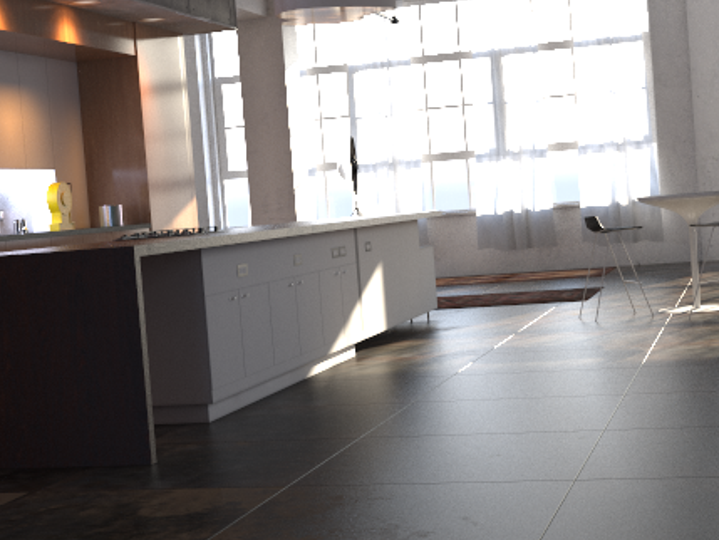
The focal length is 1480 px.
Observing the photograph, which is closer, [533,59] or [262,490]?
[262,490]

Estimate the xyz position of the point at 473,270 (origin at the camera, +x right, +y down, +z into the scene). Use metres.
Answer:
(1.53, 0.01, 20.00)

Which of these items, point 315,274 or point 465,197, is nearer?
point 315,274

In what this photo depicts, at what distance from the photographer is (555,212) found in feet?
64.6

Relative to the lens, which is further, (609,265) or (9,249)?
(609,265)

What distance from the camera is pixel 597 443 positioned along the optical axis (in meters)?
6.17

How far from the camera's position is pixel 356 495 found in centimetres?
545

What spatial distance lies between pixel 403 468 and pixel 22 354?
1857 mm

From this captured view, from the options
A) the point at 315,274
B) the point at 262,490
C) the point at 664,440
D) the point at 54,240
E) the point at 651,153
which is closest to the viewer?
the point at 262,490

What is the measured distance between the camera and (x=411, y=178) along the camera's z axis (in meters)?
20.0

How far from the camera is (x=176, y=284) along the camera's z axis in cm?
758

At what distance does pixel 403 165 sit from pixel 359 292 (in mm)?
9761

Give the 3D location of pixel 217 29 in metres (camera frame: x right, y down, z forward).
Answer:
(-1.27, -2.14, 13.17)

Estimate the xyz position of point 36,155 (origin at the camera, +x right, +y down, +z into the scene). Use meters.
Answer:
(-2.54, -0.90, 11.58)

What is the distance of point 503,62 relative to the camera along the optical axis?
19751mm

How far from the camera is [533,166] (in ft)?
64.2

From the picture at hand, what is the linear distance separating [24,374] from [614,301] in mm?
8077

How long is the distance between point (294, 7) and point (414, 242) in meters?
2.16

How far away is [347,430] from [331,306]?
9.12 ft

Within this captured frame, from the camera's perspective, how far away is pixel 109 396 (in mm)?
6501

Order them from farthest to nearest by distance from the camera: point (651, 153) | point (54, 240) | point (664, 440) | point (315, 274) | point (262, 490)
1. point (651, 153)
2. point (54, 240)
3. point (315, 274)
4. point (664, 440)
5. point (262, 490)

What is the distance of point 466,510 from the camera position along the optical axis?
5042 mm

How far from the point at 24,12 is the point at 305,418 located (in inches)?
171
